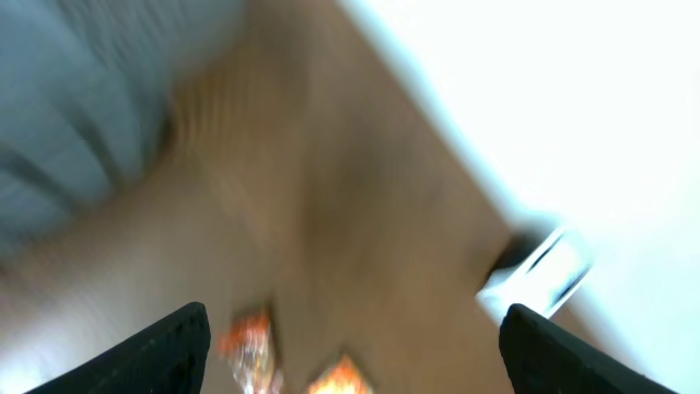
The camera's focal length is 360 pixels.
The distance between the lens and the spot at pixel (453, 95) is 53 centimeters.
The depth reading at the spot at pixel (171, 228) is 38 centimeters.
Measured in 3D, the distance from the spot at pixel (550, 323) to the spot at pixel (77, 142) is 40 centimeters.
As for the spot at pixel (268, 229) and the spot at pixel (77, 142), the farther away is the spot at pixel (268, 229).
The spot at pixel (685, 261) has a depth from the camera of 45 centimeters.
